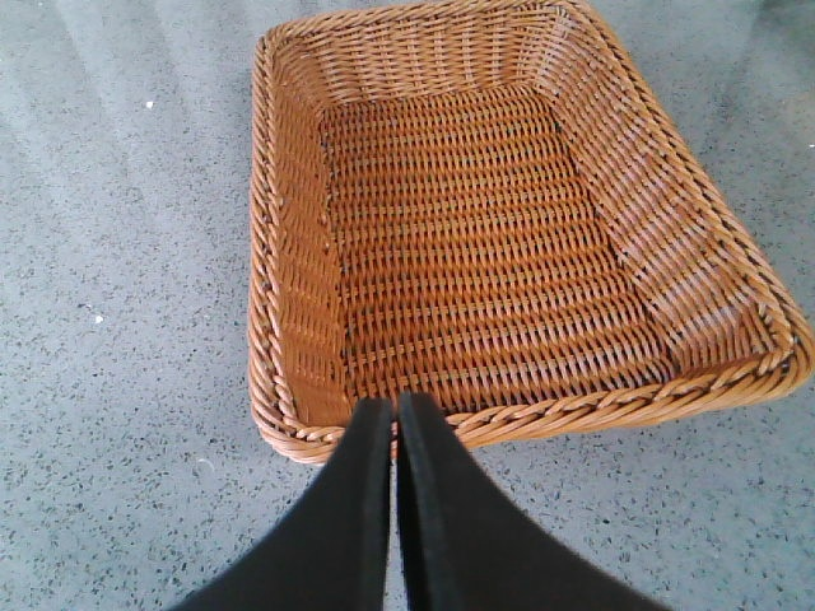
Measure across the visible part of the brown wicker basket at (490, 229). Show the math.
Actual size ~ 24.1 cm
Opposite edges: (252, 245), (721, 197)
Size in the image = sqrt((721 - 252)**2 + (245 - 197)**2) = 471 px
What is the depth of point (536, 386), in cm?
31.9
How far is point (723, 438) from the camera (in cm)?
31.2
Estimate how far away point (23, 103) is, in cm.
50.3
